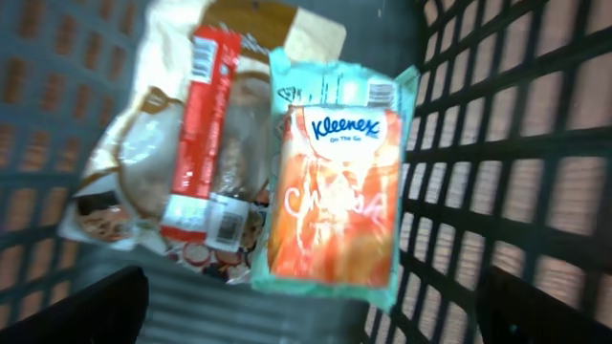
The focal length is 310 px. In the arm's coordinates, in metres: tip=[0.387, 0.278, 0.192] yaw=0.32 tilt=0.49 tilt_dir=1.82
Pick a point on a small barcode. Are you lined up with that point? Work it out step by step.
Small barcode: at (228, 222)
Spot straight below the gripper: (301, 256)
Gap right in the picture ~ -0.053 m
Gap up in the picture ~ 0.001 m
Picture right, in the arm's axes = (cos(yaw), sin(yaw)) = (cos(0.32), sin(0.32)) = (0.949, 0.315)
Picture up, in the arm's axes = (-sin(yaw), cos(yaw)) = (-0.315, 0.949)
Move = gap right * picture right + gap up * picture up = -0.053 * (0.949, 0.315) + 0.001 * (-0.315, 0.949) = (-0.051, -0.016) m
Goal = tip + move = (0.387, 0.278) + (-0.051, -0.016) = (0.336, 0.262) m
Distance to move = sqrt((-0.051)**2 + (-0.016)**2) = 0.053 m
Lined up (within 0.02 m)? 0.053 >= 0.02, so no
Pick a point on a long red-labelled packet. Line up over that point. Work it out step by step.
Long red-labelled packet: at (207, 143)
Spot straight below the gripper: (301, 256)
Gap right in the picture ~ -0.068 m
Gap up in the picture ~ 0.058 m
Picture right, in the arm's axes = (cos(yaw), sin(yaw)) = (cos(0.32), sin(0.32)) = (0.949, 0.315)
Picture up, in the arm's axes = (-sin(yaw), cos(yaw)) = (-0.315, 0.949)
Move = gap right * picture right + gap up * picture up = -0.068 * (0.949, 0.315) + 0.058 * (-0.315, 0.949) = (-0.083, 0.034) m
Goal = tip + move = (0.387, 0.278) + (-0.083, 0.034) = (0.304, 0.312) m
Distance to move = sqrt((-0.083)**2 + 0.034**2) = 0.090 m
Already lined up (within 0.02 m)? 0.090 >= 0.02, so no
